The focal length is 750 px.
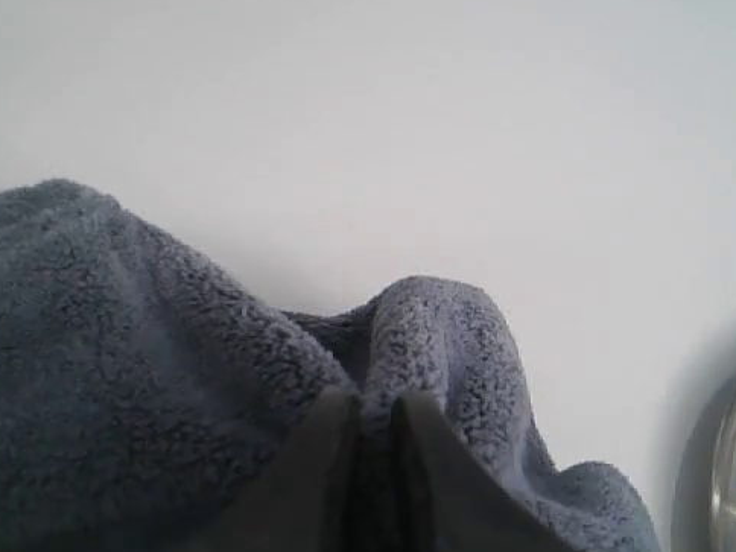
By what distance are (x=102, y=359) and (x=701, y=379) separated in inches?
10.18

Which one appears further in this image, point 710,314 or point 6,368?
point 710,314

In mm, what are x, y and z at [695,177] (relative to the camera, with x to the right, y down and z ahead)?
(166, -50, 382)

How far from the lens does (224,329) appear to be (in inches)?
5.77

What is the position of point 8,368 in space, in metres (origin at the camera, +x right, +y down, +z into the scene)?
(-0.070, 0.018, 0.148)

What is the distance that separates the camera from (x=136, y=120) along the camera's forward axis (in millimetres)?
334

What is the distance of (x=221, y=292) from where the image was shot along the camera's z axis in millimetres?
156

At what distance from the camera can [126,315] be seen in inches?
6.06

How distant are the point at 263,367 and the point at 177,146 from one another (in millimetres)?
215

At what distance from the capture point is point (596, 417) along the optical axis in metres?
0.299

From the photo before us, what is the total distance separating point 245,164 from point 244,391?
0.209 m

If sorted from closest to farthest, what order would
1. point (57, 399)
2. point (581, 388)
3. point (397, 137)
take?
point (57, 399) < point (581, 388) < point (397, 137)

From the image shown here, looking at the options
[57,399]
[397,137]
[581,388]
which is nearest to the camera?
[57,399]

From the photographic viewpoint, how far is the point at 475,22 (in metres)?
0.415

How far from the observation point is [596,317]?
0.325m

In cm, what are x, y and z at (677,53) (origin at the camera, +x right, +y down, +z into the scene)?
(17.8, -12.8, 43.5)

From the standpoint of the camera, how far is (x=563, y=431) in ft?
0.962

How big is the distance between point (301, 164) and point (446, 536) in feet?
0.903

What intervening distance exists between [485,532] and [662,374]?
26.4 centimetres

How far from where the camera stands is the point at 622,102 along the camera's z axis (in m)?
0.402

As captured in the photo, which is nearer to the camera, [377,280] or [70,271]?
[70,271]

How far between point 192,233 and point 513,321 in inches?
5.45

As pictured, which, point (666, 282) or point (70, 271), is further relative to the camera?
point (666, 282)
